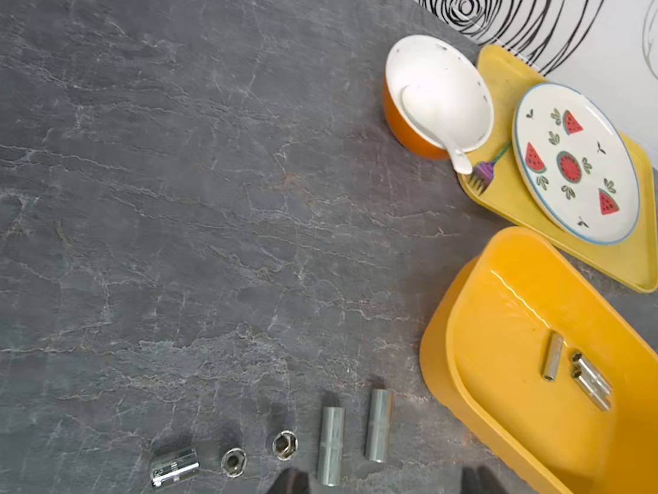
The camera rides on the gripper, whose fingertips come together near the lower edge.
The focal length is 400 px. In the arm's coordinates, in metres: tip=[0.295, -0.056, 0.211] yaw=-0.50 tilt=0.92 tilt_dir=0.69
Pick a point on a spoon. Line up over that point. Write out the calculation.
Spoon: at (461, 163)
Where the gripper would land: (252, 443)
Offset right in the image ≈ 0.134 m
Offset up in the image ≈ 0.199 m
Image right, in the arm's axes = (cos(yaw), sin(yaw)) = (cos(-0.50), sin(-0.50)) = (0.878, -0.479)
Image up, in the arm's axes = (-sin(yaw), cos(yaw)) = (0.479, 0.878)
Move = offset right × image right + offset up × image up = 0.134 × (0.878, -0.479) + 0.199 × (0.479, 0.878) = (0.213, 0.111) m
Goal = tip + move = (0.295, -0.056) + (0.213, 0.111) = (0.508, 0.055) m
Distance to move = √(0.213² + 0.111²) = 0.240 m
Lined up to begin with (within 0.02 m)? 0.240 ≥ 0.02, so no
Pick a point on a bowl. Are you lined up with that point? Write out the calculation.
Bowl: at (425, 66)
Where the gripper would land: (252, 443)
Offset right in the image ≈ 0.127 m
Offset up in the image ≈ 0.323 m
Image right, in the arm's axes = (cos(yaw), sin(yaw)) = (cos(-0.50), sin(-0.50)) = (0.878, -0.479)
Image up, in the arm's axes = (-sin(yaw), cos(yaw)) = (0.479, 0.878)
Move = offset right × image right + offset up × image up = 0.127 × (0.878, -0.479) + 0.323 × (0.479, 0.878) = (0.266, 0.223) m
Goal = tip + move = (0.295, -0.056) + (0.266, 0.223) = (0.561, 0.167) m
Distance to move = √(0.266² + 0.223²) = 0.347 m
Lined up (within 0.02 m)? 0.347 ≥ 0.02, so no
